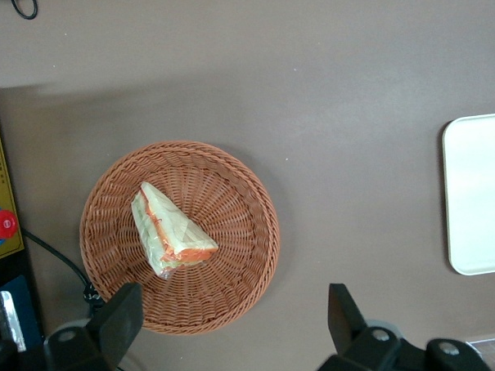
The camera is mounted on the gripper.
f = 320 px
**Question:** The wedge sandwich never gets reached by a sideways scan starting at the image centre if the scan goes which way, right or left?
**Answer:** Right

**Question:** Suppose the planner flips the frame vertically. Which side, left or right, holds the wedge sandwich?
**Answer:** Left

